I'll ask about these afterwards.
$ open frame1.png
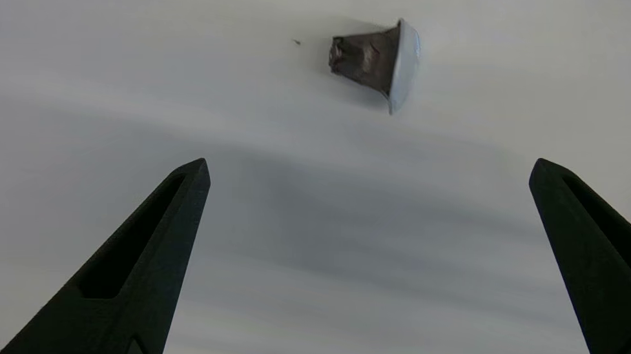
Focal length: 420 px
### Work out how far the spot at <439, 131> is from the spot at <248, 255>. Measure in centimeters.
10.5 centimeters

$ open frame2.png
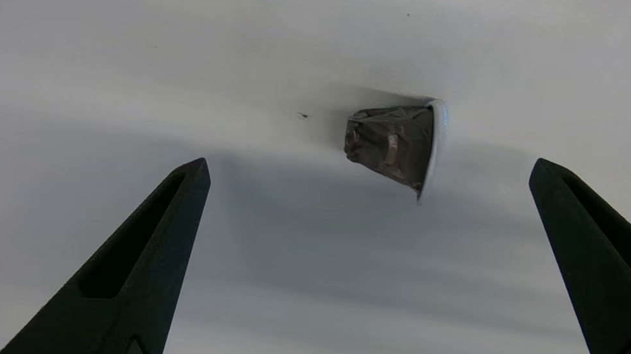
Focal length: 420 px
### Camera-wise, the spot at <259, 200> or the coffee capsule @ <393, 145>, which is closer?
The coffee capsule @ <393, 145> is in front.

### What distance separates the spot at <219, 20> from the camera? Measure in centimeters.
12.1 centimeters, roughly.

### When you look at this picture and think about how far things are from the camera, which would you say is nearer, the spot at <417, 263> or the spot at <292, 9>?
The spot at <292, 9>.

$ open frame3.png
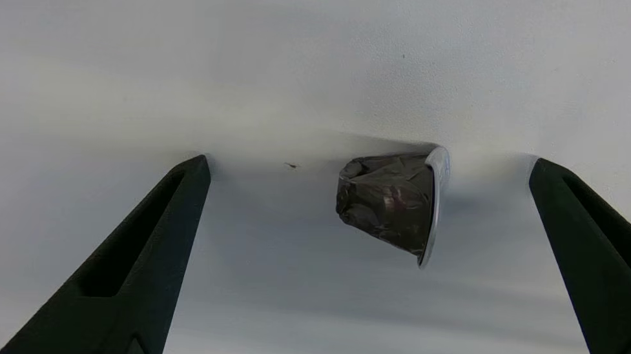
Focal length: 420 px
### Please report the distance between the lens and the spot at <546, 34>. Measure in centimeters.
Maybe 10.2 centimeters.

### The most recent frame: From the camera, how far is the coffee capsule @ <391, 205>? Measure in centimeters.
Around 9.9 centimeters.

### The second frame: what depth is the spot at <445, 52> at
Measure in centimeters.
About 12.1 centimeters from the camera.

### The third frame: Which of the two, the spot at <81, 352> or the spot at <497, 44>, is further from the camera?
The spot at <497, 44> is more distant.

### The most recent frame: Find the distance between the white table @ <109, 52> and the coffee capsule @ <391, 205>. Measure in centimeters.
About 8.0 centimeters, straight-line.

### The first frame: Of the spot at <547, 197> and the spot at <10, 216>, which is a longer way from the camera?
That's the spot at <10, 216>.

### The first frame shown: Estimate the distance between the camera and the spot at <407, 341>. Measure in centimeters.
Roughly 21.5 centimeters from the viewpoint.

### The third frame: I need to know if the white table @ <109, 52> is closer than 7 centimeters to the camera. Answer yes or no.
no

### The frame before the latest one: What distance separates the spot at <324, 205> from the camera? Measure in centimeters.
It's roughly 14.7 centimeters from the lens.

